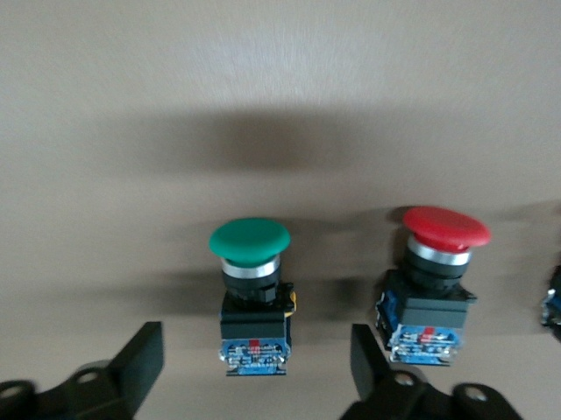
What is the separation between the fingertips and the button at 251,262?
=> 1.4 inches
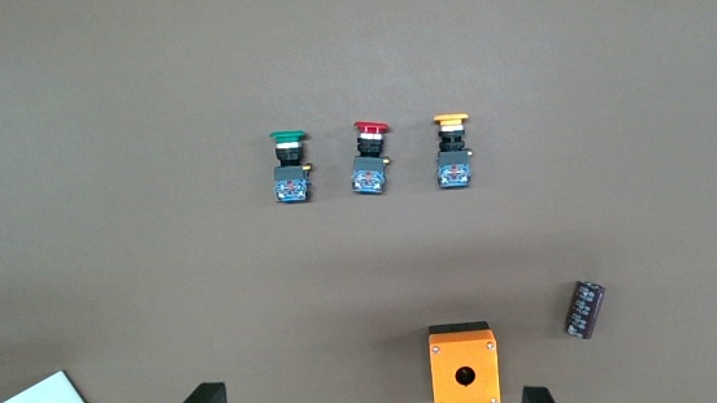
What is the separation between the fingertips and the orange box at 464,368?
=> 15.9 inches
